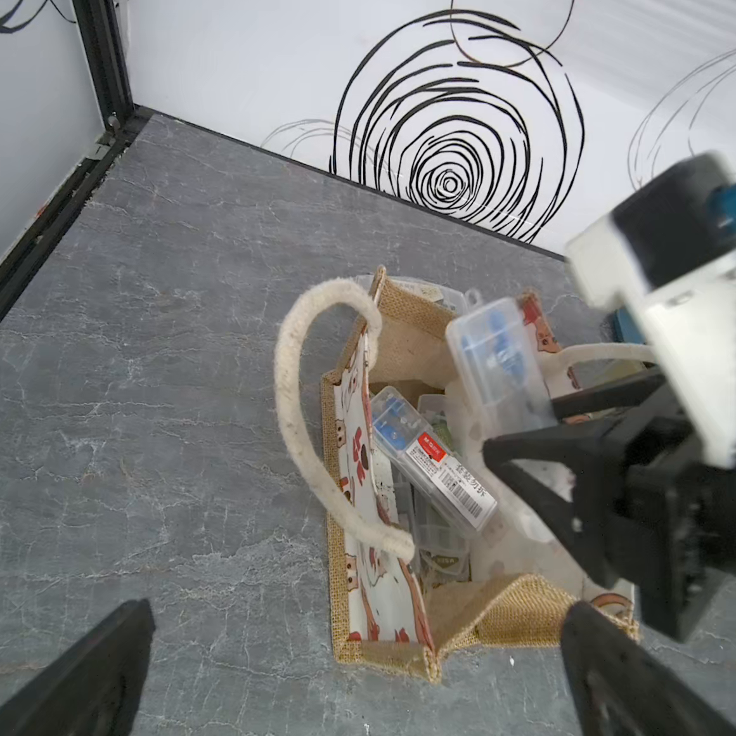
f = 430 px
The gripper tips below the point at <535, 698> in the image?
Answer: No.
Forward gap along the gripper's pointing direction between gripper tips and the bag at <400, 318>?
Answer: 8.8in or so.
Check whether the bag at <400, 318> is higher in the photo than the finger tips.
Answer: Yes.
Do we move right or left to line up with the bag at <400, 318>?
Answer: Right, as far as I can tell.
